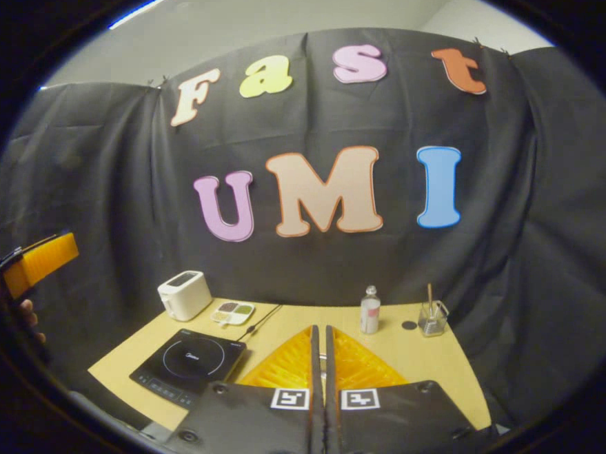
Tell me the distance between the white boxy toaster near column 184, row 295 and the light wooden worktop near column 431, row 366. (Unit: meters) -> 0.887
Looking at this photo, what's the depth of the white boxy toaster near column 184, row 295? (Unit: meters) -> 0.730
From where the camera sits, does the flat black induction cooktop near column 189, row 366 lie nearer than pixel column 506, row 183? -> yep
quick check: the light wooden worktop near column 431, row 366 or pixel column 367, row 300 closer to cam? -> light wooden worktop near column 431, row 366
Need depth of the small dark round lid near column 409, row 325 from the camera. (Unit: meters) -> 0.644
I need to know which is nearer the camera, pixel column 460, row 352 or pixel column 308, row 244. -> pixel column 460, row 352
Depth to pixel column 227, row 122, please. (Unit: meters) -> 0.741
